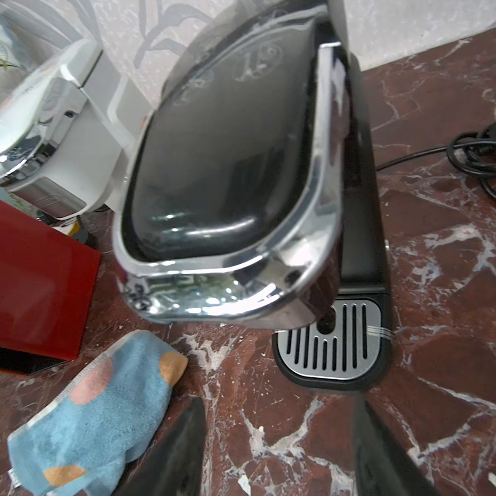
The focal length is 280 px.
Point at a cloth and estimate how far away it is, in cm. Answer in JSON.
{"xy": [70, 451], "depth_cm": 24.3}
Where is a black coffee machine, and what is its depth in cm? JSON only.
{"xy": [249, 242], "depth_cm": 8.4}
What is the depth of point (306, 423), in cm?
26.2
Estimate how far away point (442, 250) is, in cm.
29.2
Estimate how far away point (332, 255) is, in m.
0.086
